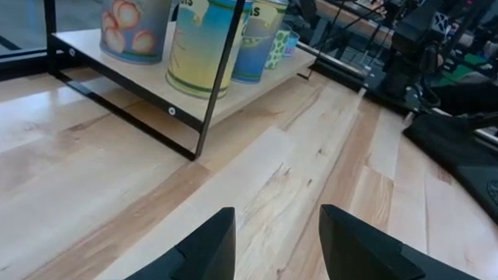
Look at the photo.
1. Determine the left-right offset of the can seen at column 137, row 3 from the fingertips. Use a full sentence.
The side offset from the fingertips to the can seen at column 137, row 3 works out to 0.117m left.
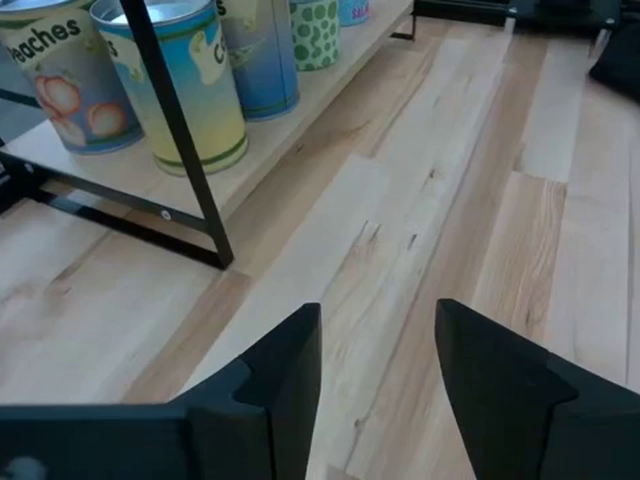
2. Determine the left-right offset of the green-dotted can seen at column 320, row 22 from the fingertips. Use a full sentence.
The side offset from the fingertips to the green-dotted can seen at column 320, row 22 works out to 0.025m left.
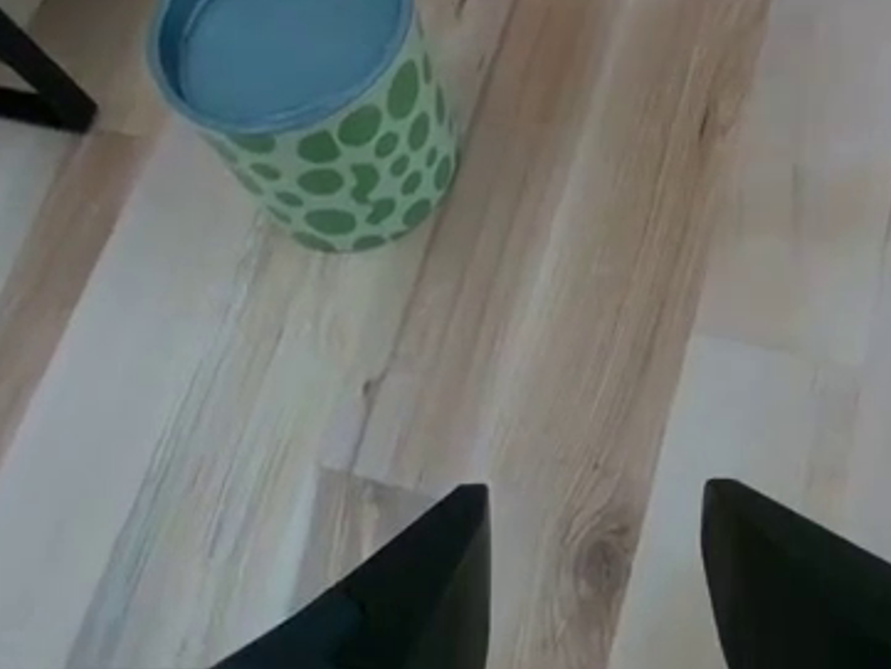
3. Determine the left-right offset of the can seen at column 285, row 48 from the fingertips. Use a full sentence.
The side offset from the fingertips to the can seen at column 285, row 48 works out to 0.067m left.
